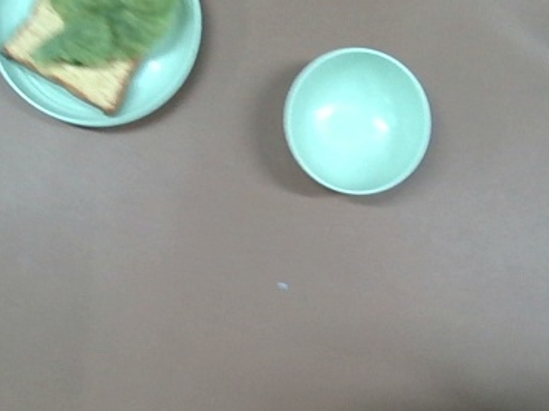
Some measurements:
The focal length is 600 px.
1. I'm curious how wide the green bowl is. (in millimetres) Tell me briefly.
About 140 mm, judging by the image.
2. How far off is the leaf from whoever took this picture? (in millimetres) Tell me briefly.
553 mm.
3. How far from the camera would you say the green bowl is? (in millimetres) Tell me briefly.
The depth is 596 mm.
